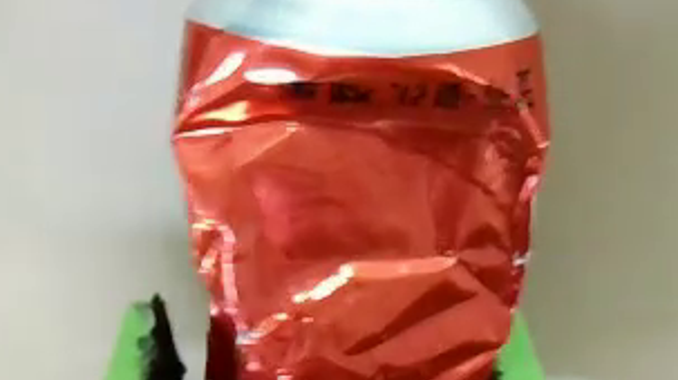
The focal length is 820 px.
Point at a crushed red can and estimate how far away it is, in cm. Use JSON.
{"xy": [363, 135], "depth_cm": 10.5}
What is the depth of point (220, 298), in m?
0.114
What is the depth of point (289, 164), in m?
0.106
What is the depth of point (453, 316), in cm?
11.3
